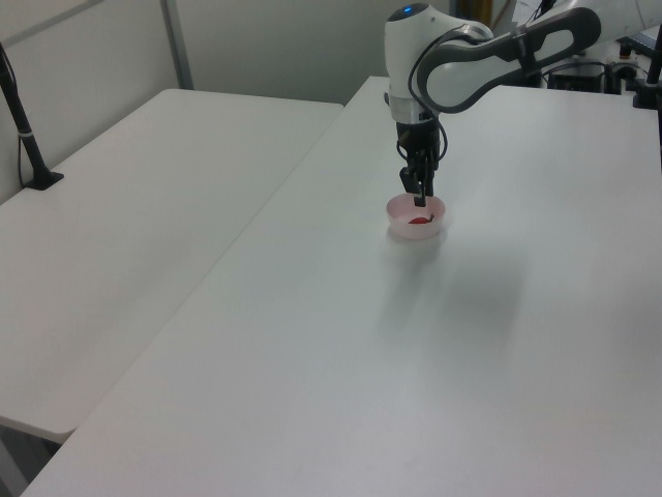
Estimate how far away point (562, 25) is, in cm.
84.6
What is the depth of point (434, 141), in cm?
110.6
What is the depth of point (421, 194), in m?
1.172
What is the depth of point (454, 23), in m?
0.982
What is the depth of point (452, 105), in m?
0.936
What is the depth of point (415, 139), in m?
1.094
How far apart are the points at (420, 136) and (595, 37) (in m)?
0.326
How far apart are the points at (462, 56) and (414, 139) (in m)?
0.217
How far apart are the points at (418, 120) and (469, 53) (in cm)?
18.6
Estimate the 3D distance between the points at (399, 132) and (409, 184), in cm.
9.5
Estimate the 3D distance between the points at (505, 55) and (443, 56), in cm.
8.7
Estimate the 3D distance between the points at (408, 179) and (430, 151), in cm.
7.5
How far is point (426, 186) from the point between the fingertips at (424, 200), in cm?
2.6
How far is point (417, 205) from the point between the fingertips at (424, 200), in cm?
3.0
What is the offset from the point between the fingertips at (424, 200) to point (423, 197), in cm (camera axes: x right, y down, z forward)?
-0.7, -0.3, -3.3
